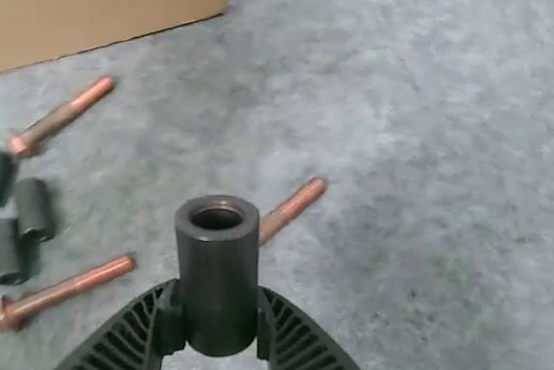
To grasp the sleeve, the gripper must open about 2 centimetres.
Taking its longest dimension, the sleeve measures about 4 centimetres.
